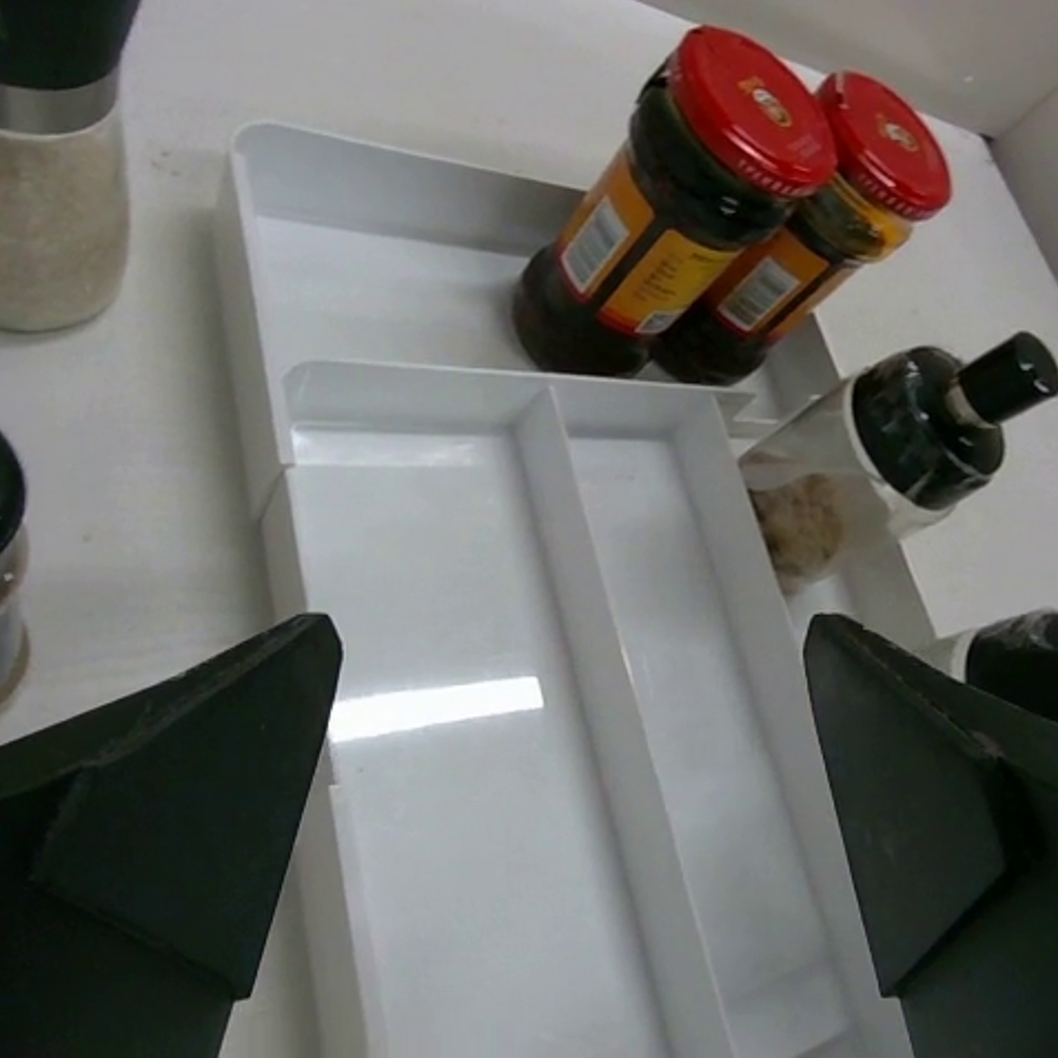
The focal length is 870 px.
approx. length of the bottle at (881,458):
12.2 centimeters
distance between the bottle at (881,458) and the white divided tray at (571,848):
17.2 centimeters
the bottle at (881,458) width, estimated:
6.0 centimeters
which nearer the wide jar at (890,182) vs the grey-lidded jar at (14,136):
The grey-lidded jar
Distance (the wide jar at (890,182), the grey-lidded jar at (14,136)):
26.9 centimeters
